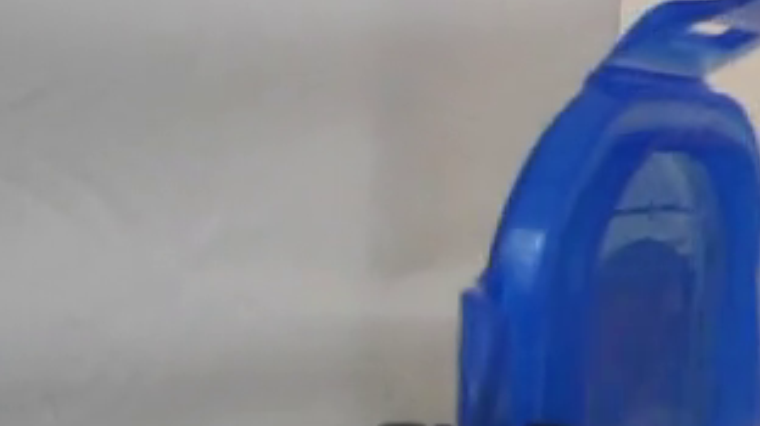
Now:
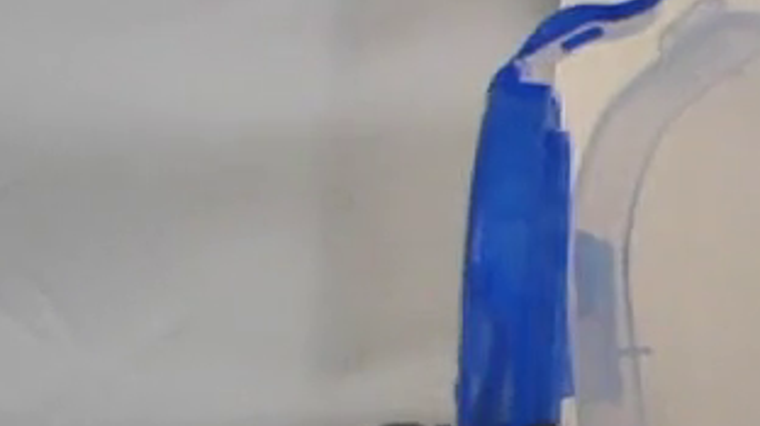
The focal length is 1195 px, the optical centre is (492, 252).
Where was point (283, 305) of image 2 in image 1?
[343, 213]
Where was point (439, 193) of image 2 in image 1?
[504, 97]
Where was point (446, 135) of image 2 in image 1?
[514, 36]
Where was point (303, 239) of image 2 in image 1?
[364, 145]
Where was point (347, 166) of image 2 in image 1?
[410, 69]
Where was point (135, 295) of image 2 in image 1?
[192, 202]
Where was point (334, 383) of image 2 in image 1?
[393, 292]
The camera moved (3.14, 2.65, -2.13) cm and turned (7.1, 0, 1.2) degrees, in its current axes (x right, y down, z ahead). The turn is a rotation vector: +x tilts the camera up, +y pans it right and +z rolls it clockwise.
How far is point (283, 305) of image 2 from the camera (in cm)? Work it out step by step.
Same point in image 1: (343, 213)
Lens distortion: small
Without the rotation = (343, 213) rotated by (-7.1, 0, -1.2) degrees = (343, 365)
Shift in x = 343 - 283 = 60 px
Pixels from centre = 343 - 492 = -149 px
Depth = (focal length * move right - pixels from centre * move ahead) / shift = (1195 * 3.14 - (-149) * (-2.13)) / 60 = (3752.3 - 317.37) / 60 = 3434.93 / 60 = 57.2 cm
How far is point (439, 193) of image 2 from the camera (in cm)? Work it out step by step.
Same point in image 1: (504, 97)
Lens distortion: small
Without the rotation = (504, 97) rotated by (-7.1, 0, -1.2) degrees = (502, 246)
Shift in x = 502 - 439 = 63 px
Pixels from centre = 502 - 492 = 10 px
Depth = (focal length * move right - pixels from centre * move ahead) / shift = (1195 * 3.14 - 10 * (-2.13)) / 63 = (3752.3 - (-21.3)) / 63 = 3773.6 / 63 = 59.9 cm
